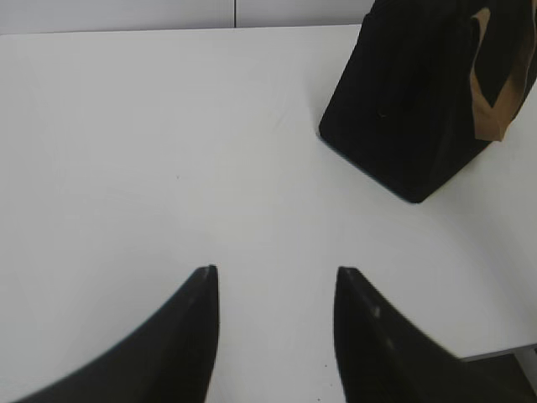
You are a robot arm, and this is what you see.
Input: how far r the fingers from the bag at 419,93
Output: Approx. 13.2 in.
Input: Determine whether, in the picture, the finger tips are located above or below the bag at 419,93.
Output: Below.
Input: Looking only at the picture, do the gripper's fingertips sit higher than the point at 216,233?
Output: No.
